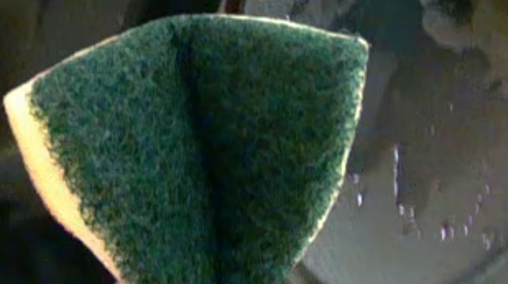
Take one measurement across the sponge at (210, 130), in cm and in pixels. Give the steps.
Actual span ~ 4.2 cm
Edge pixels: (131, 31), (304, 247)
Span in pixels = sqrt((304 - 131)**2 + (247 - 31)**2) = 277 px
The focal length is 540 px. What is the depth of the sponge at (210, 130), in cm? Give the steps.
Depth = focal length * actual span / span in pixels = 540 * 4.2 / 277 = 8.2 cm
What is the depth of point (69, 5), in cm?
19.6
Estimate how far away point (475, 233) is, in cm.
36.1
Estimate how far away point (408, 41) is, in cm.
29.3
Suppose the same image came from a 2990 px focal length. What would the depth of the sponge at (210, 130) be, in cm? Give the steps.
Depth = focal length * actual span / span in pixels = 2990 * 4.2 / 277 = 45.3 cm
